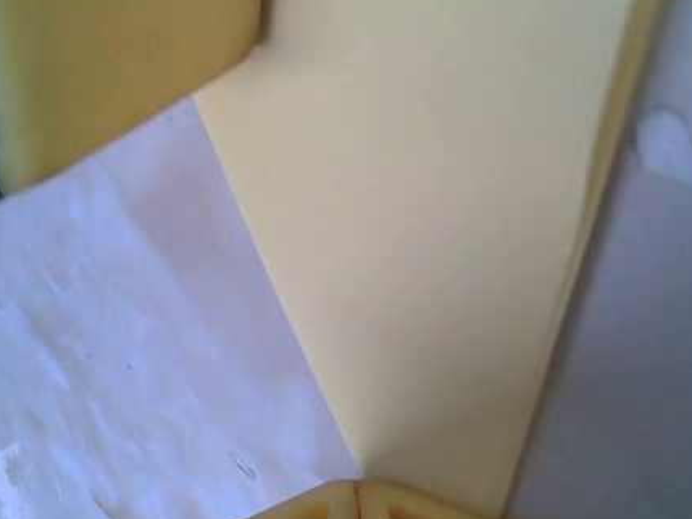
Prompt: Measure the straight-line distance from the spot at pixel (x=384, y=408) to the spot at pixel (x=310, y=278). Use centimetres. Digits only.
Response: 2.1

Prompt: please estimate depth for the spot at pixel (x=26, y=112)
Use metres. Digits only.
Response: 0.066

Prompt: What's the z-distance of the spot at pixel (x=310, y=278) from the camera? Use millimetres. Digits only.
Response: 92

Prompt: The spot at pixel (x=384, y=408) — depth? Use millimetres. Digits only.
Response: 87

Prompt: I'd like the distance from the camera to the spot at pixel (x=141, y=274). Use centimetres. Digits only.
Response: 12.1

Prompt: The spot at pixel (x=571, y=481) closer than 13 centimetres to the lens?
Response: Yes

